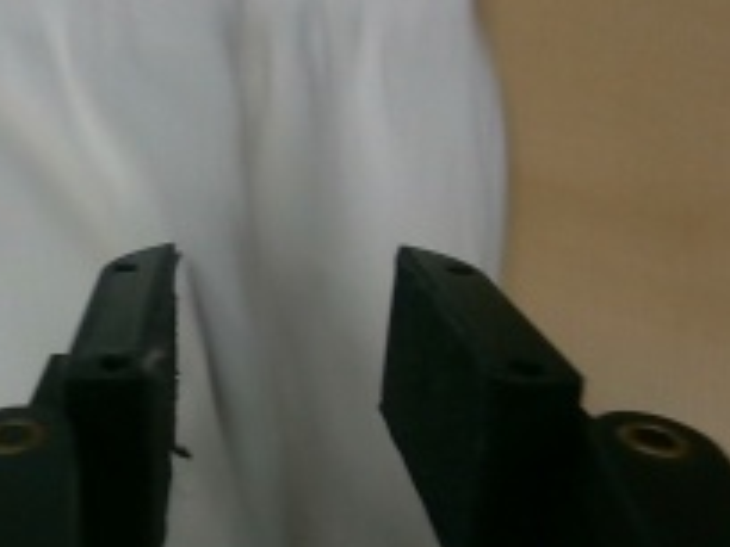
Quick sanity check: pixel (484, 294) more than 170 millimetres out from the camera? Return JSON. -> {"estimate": false}
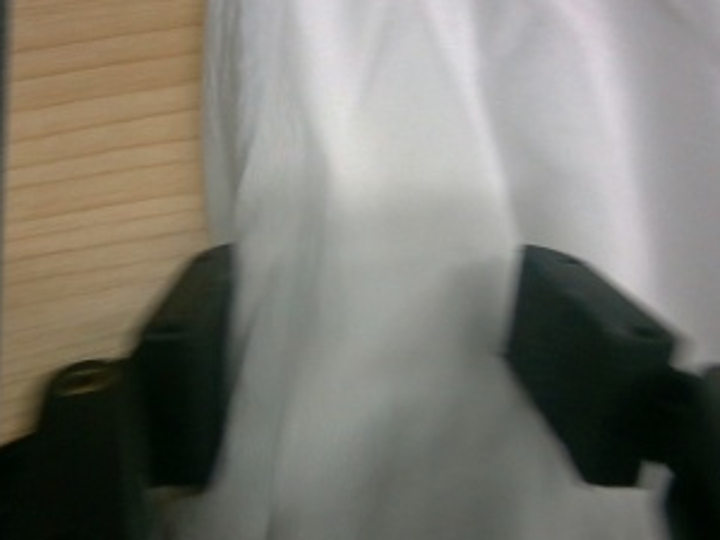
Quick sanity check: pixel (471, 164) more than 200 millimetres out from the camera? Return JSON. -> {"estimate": false}
